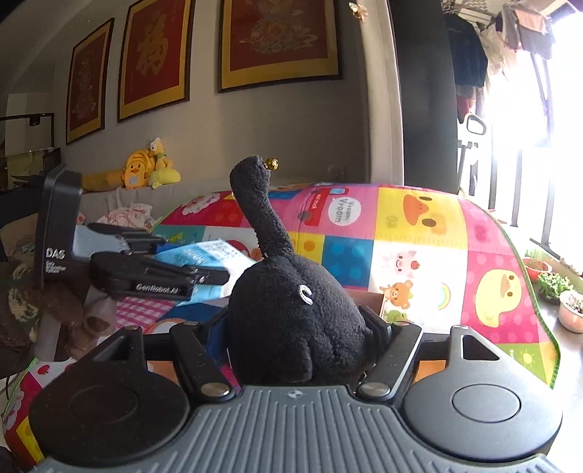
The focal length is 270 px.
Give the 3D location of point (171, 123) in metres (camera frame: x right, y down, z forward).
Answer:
(-0.776, -0.769, 1.459)

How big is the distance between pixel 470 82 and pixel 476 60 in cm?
20.7

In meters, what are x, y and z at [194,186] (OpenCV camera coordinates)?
(-0.531, -0.313, 1.335)

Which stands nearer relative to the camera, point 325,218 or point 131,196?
point 325,218

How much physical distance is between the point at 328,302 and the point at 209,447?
0.07 meters

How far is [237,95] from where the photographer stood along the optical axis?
1.32 metres

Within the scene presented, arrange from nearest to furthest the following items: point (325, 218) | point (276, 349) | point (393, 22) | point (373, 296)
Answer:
1. point (276, 349)
2. point (373, 296)
3. point (325, 218)
4. point (393, 22)

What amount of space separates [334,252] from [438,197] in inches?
11.31

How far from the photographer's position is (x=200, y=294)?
212 mm

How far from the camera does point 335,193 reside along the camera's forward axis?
2.075 feet

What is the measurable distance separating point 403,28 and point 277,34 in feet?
2.35

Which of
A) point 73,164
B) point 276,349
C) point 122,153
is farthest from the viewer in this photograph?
point 73,164

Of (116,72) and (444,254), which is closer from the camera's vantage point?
(444,254)

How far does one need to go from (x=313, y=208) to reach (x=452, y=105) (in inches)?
30.03

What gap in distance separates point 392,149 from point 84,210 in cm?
203.6

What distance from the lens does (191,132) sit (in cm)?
144.8

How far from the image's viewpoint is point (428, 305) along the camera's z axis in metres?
0.48

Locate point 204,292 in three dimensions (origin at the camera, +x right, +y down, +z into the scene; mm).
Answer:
(-75, 39, 215)

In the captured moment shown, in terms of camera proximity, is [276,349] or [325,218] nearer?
[276,349]

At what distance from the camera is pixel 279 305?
0.10 metres

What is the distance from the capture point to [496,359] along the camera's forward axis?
0.204ft

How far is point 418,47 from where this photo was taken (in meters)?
0.77

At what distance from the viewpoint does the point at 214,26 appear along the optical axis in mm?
1193
